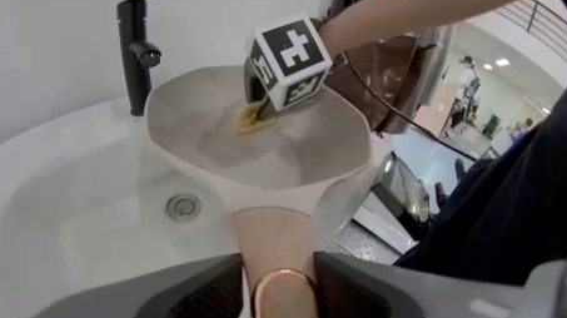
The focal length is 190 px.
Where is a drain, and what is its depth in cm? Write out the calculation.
Pixel: (183, 208)
Endpoints: (165, 211), (201, 204)
Apparent size = sqrt((201 - 165)^2 + (211 - 204)^2) = 37 px
Physical size ≈ 6.6 cm
Distance from the camera = focal length * physical size / apparent size = 190 * 6.6 / 37 = 33.9 cm
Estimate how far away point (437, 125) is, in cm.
250.3
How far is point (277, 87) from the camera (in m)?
0.186
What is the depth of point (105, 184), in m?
0.256
